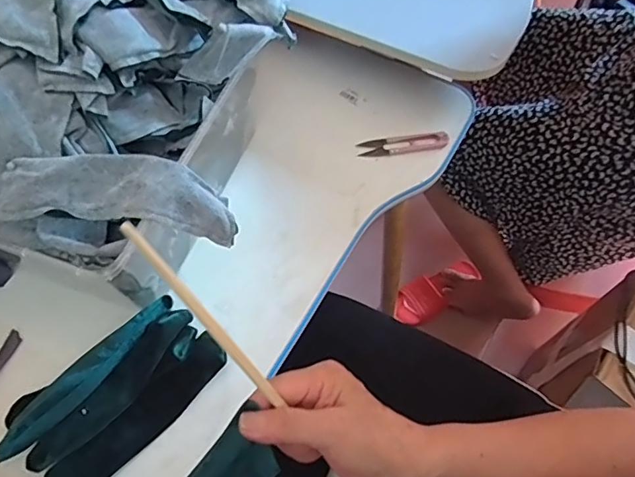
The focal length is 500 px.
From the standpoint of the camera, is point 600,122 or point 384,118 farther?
point 600,122

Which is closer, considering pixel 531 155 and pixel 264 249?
pixel 264 249

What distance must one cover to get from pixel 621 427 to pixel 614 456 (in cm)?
2.7

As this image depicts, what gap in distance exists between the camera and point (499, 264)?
101.2cm

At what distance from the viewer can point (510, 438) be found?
0.35m

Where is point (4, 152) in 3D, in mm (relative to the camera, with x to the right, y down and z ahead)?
(-237, -65, 378)

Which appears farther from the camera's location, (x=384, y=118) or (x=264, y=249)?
(x=384, y=118)

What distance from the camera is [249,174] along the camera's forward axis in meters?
0.57

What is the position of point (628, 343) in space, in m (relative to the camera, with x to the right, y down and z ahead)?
(0.410, 0.137, 0.670)

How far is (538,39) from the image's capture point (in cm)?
93.3

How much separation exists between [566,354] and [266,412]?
2.347ft

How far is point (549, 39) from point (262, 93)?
615 mm

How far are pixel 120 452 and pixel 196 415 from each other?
6.7 centimetres

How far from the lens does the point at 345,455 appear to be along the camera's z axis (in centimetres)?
30.9

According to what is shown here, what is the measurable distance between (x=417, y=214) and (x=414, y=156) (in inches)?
25.45

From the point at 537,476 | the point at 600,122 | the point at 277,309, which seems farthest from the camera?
the point at 600,122

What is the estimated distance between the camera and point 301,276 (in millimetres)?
497

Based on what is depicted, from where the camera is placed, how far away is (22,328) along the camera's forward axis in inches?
18.88

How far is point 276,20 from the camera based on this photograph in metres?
0.45

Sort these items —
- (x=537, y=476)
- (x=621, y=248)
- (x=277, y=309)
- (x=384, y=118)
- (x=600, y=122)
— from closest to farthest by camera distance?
1. (x=537, y=476)
2. (x=277, y=309)
3. (x=384, y=118)
4. (x=600, y=122)
5. (x=621, y=248)

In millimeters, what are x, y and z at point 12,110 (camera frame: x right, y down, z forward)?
(-229, -97, 374)

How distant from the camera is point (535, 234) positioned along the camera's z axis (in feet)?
2.94

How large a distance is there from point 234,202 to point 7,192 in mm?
222
